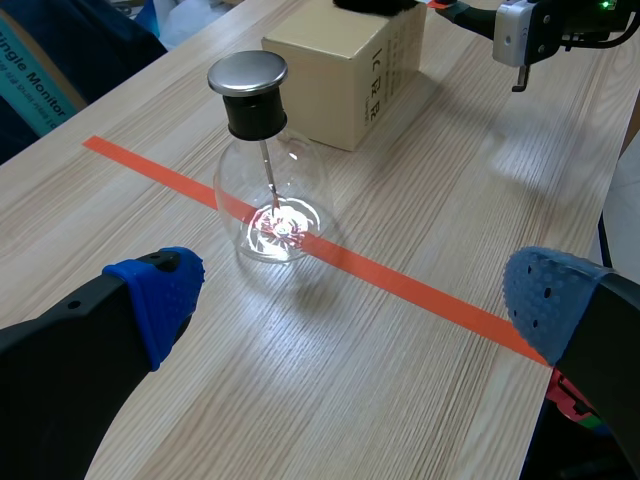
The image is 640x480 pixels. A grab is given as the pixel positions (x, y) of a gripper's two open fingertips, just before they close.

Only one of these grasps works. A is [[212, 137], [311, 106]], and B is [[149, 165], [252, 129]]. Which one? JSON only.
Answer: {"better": "A", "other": "finger_hits_object"}

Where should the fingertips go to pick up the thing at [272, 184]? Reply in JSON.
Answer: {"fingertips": [[193, 121], [321, 115]]}

